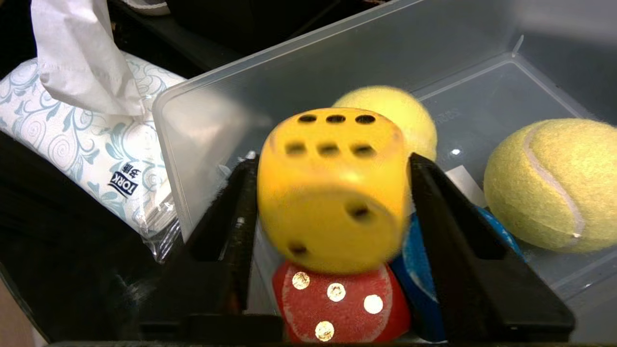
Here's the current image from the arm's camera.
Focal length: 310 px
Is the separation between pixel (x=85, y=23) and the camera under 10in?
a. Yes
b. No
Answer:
a
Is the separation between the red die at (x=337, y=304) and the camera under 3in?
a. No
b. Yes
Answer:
a
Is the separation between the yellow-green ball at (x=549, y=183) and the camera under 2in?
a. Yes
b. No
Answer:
b
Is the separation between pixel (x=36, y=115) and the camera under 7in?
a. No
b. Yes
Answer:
a
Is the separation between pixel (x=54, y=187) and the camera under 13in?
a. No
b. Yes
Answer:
b
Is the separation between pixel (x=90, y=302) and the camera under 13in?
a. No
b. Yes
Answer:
b
